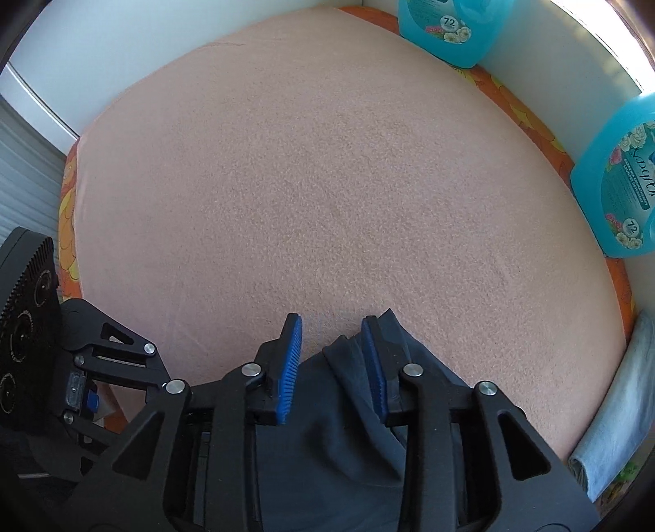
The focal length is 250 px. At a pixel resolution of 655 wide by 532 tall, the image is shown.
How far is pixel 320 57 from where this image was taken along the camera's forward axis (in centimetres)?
23.8

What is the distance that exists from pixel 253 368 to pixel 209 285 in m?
0.11

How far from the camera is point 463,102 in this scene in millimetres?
218

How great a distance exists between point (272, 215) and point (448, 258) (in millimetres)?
132

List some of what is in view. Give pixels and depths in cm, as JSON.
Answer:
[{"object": "pants", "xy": [328, 430], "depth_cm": 13.3}]

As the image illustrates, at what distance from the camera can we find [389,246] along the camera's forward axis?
0.567 ft

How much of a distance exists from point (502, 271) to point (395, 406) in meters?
0.16

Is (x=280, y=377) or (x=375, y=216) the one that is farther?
(x=375, y=216)

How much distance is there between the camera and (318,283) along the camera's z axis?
0.17 m

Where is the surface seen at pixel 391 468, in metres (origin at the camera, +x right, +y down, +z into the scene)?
(0.041, 0.139, 0.121)

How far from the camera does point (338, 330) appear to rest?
0.16 metres

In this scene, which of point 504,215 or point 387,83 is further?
point 387,83

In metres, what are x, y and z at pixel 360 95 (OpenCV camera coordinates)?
(0.031, -0.164, 0.215)

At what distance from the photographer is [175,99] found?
224mm

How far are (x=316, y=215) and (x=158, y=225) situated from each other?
0.14 meters

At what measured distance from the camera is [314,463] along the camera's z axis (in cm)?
12.5

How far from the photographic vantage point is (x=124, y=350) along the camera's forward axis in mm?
104

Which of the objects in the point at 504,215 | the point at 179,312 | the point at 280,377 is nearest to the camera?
the point at 280,377
